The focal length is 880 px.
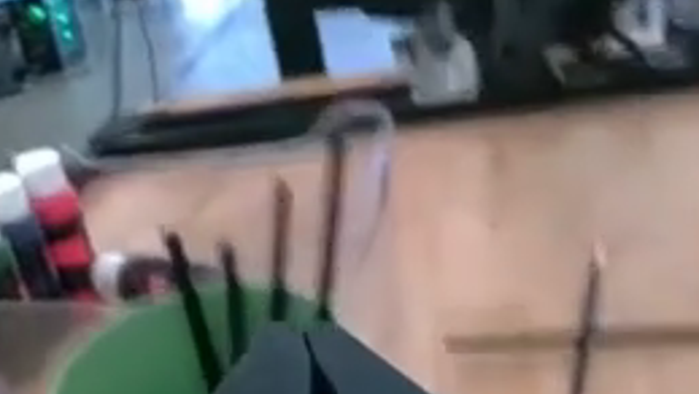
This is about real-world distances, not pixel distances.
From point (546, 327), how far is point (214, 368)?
22.5cm

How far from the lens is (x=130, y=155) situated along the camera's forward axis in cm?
77.3

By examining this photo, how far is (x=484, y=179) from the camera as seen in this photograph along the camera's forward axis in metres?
0.617

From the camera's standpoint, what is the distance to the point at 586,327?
1.451 ft

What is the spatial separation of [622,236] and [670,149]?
12.3 cm

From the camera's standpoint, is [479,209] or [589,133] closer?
[479,209]

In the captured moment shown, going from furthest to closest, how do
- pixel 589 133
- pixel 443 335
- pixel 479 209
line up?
pixel 589 133 > pixel 479 209 > pixel 443 335

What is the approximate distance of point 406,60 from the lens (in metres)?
0.856

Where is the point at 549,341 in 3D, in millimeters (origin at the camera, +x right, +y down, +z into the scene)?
(93, 69, 437)

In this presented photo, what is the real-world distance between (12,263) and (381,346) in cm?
20.2

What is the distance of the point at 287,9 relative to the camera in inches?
46.96

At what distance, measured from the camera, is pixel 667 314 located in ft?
1.457

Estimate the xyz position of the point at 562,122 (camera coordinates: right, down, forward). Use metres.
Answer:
(0.155, -0.056, 0.684)

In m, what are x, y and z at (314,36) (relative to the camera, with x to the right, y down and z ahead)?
(-0.051, -0.217, 1.187)

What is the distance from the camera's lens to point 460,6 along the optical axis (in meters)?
0.457

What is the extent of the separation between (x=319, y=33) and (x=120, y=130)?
448 millimetres

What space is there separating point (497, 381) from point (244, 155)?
0.377 meters

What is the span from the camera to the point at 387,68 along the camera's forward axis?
0.850 meters

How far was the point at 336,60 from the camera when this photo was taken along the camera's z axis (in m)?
1.193

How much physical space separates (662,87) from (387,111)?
209 mm

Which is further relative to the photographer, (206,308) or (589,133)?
(589,133)

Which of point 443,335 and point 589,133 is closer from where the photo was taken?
point 443,335

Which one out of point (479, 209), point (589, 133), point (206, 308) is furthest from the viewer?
point (589, 133)
